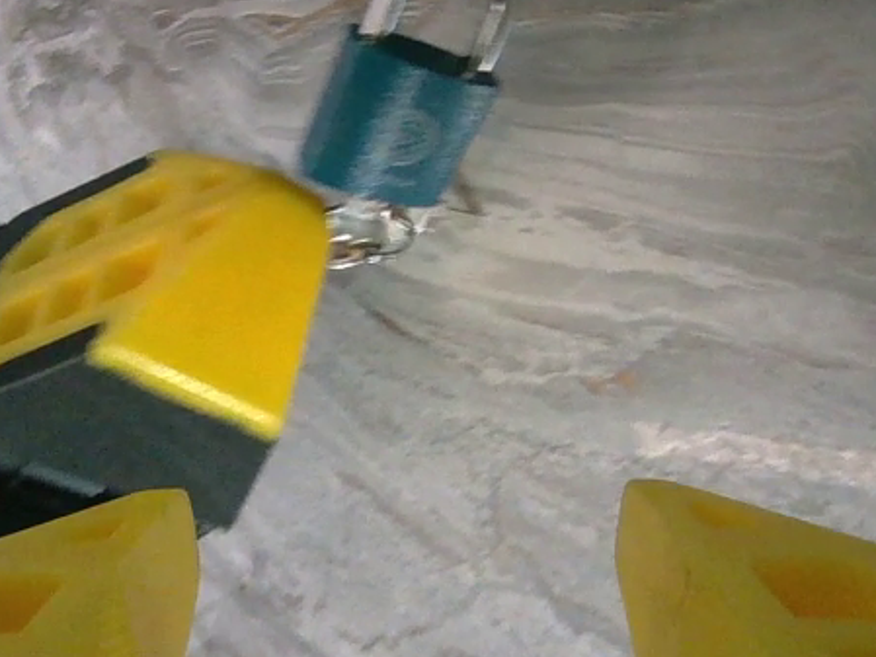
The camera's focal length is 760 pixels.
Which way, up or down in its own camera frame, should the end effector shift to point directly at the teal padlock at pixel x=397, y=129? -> Up.
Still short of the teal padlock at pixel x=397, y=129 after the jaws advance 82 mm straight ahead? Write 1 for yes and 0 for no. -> 0
